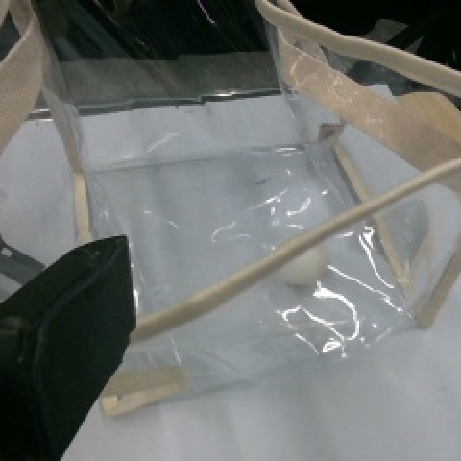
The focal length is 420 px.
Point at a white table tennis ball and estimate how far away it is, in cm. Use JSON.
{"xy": [304, 271], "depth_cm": 34.4}
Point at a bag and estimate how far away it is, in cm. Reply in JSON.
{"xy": [294, 193], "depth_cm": 38.6}
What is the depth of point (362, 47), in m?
0.207
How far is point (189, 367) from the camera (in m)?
0.291
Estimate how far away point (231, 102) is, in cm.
43.1
